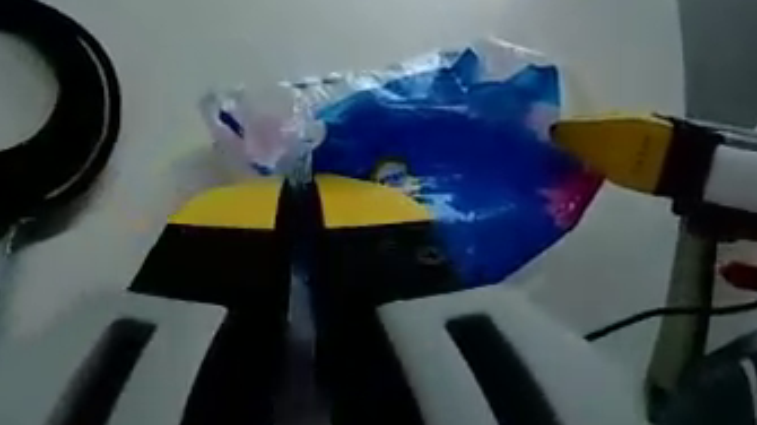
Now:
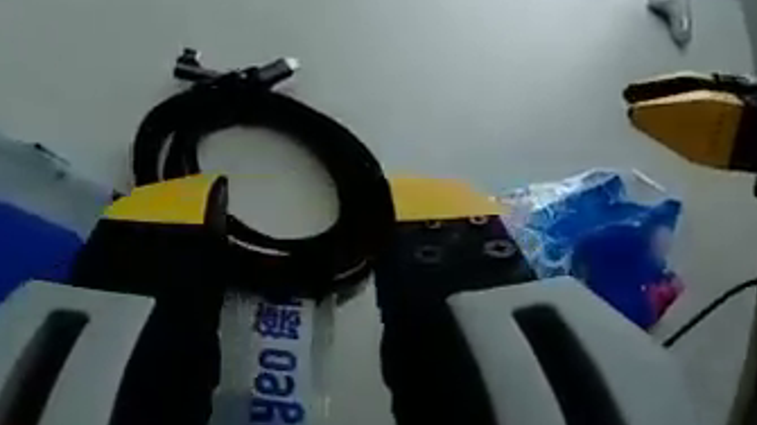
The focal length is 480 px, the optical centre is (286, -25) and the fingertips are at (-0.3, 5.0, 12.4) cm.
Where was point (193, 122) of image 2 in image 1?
out of view
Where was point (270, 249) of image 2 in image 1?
out of view
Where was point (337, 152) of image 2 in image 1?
[68, 55]
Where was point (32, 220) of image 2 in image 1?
out of view
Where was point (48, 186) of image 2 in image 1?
out of view
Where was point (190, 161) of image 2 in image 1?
out of view
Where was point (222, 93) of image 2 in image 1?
out of view
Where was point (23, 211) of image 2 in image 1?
out of view
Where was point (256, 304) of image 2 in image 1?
out of view
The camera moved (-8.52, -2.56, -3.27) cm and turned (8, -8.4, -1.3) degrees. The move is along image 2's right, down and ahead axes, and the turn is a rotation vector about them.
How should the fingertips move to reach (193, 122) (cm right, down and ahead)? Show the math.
Match in image 1: out of view, so can't triangulate
Depth ≈ 20.0 cm
Right of the camera ≈ -4.0 cm
Down from the camera ≈ 6.4 cm
From the fingertips = (right, down, depth) - fingertips = (-4.0, 6.4, 20.0) - (-0.3, 5.0, 12.4) = (-3.7, 1.4, 7.6) cm
Is that point where the fingertips would close? no
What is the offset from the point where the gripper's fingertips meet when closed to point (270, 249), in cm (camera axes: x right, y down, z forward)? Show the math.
Match in image 1: out of view, so can't triangulate
Depth ≈ 15.2 cm
Right of the camera ≈ -0.6 cm
Down from the camera ≈ 9.9 cm
From the fingertips = (right, down, depth) - fingertips = (-0.6, 9.9, 15.2) - (-0.3, 5.0, 12.4) = (-0.3, 4.9, 2.8) cm
Is that point where the fingertips would close? no
